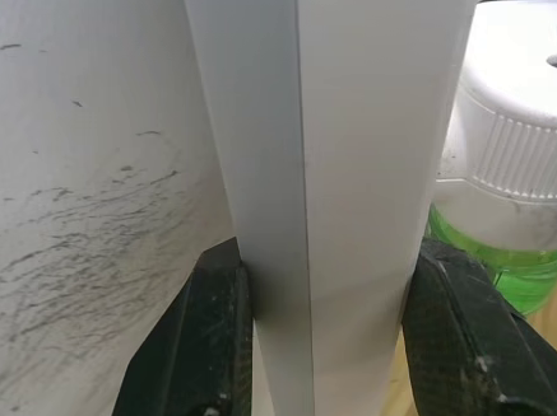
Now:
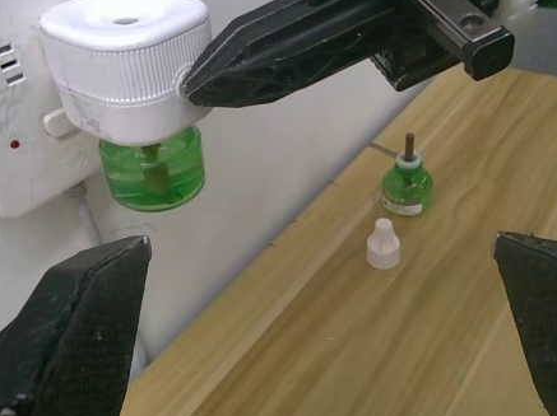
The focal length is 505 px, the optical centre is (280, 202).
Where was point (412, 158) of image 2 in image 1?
hidden
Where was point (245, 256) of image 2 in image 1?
out of view
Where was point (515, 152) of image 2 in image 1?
out of view
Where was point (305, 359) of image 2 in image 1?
out of view
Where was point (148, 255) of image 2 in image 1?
on the gripper
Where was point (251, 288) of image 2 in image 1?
out of view
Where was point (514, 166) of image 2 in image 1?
out of view
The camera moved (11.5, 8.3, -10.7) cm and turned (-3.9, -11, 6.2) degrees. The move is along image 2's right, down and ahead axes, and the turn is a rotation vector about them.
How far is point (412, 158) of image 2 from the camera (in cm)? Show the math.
Match in image 1: hidden, so can't triangulate
Depth by eye ≈ 42.2 cm
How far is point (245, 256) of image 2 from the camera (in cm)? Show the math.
Match in image 1: out of view, so can't triangulate
Depth by eye ≈ 44.2 cm
